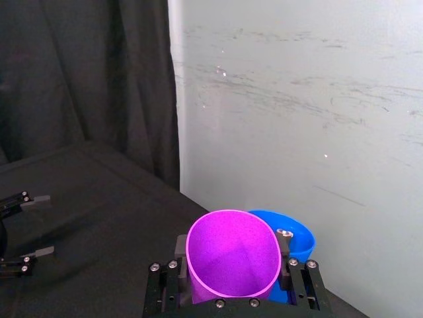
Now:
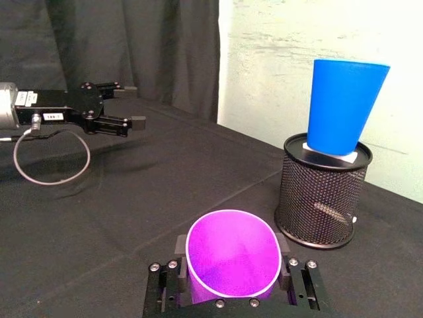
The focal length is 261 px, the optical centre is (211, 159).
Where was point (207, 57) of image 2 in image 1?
[162, 90]
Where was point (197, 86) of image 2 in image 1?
[153, 119]
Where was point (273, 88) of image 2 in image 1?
[232, 124]
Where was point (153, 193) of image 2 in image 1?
out of view
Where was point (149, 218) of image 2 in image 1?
out of view
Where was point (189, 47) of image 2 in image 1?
[140, 81]
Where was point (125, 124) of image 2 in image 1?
[24, 263]
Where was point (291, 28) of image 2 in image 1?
[244, 66]
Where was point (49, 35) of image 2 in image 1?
out of view
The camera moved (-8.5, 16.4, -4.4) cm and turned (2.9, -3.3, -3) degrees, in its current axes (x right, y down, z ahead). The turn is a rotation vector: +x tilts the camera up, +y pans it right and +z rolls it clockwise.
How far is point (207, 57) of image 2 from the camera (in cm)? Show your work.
In image 1: (162, 90)
Lens distortion: small
Without the rotation = (162, 90) rotated by (-2.9, 3.3, 3) degrees = (181, 102)
Disparity in y = 102 - 57 = 45 px
Pixels from centre = 102 - 159 = -57 px
Depth = (focal length * move down - pixels from centre * move ahead) / disparity = (261 * 16.4 - (-57) * (-4.4)) / 45 = (4280.4 - 250.8) / 45 = 4029.6 / 45 = 89.5 cm
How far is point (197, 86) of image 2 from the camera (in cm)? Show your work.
In image 1: (153, 119)
Lens distortion: small
Without the rotation = (153, 119) rotated by (-2.9, 3.3, 3) degrees = (171, 130)
Disparity in y = 130 - 86 = 44 px
Pixels from centre = 130 - 159 = -29 px
Depth = (focal length * move down - pixels from centre * move ahead) / disparity = (261 * 16.4 - (-29) * (-4.4)) / 44 = (4280.4 - 127.6) / 44 = 4152.8 / 44 = 94.4 cm
